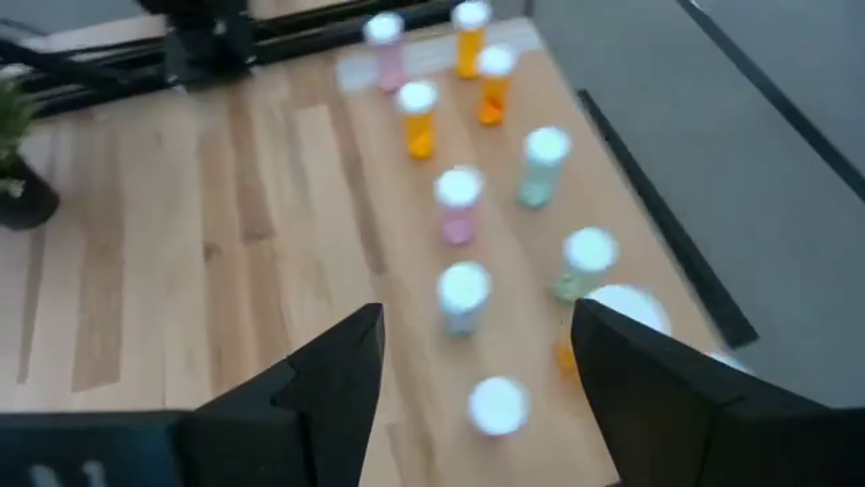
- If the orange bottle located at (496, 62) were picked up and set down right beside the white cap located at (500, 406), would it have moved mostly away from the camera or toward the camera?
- toward the camera
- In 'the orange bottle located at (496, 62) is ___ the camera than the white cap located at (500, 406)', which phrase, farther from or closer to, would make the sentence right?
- farther from
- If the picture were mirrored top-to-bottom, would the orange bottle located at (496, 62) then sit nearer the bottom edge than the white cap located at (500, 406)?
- yes
